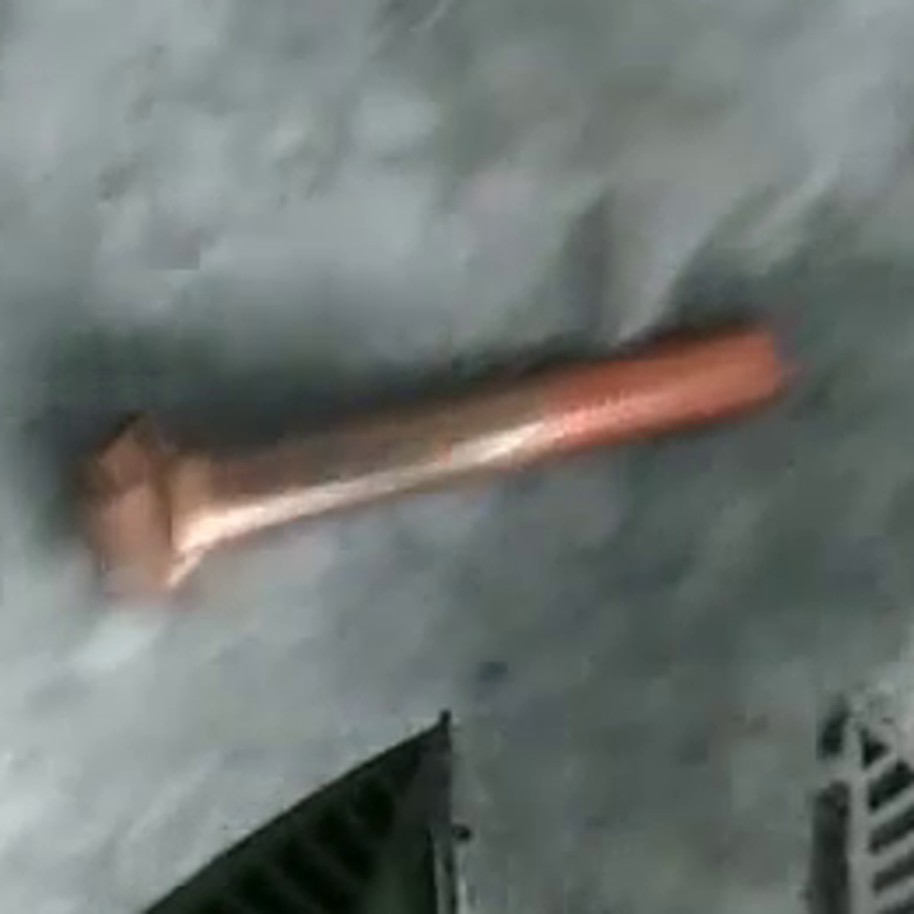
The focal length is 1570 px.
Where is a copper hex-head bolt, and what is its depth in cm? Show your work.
Pixel: (421, 442)
Edge pixels: (81, 530), (736, 323)
Apparent size = sqrt((736 - 81)**2 + (530 - 323)**2) = 687 px
Actual size ~ 7.2 cm
Distance = focal length * actual size / apparent size = 1570 * 7.2 / 687 = 16.5 cm
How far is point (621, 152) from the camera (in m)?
0.17
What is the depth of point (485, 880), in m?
0.17
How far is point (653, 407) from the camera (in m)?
0.17
